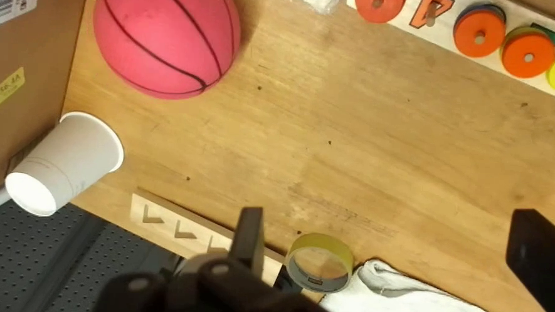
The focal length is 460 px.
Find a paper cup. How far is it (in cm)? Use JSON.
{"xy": [64, 164], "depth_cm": 51.0}
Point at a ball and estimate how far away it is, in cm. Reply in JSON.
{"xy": [167, 26], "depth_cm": 36.6}
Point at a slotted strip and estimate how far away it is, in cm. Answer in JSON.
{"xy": [168, 223], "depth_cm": 62.7}
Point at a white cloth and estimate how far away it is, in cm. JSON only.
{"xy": [399, 306], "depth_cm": 59.6}
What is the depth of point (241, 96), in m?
0.489
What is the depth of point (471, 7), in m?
0.367
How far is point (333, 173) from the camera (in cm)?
51.6
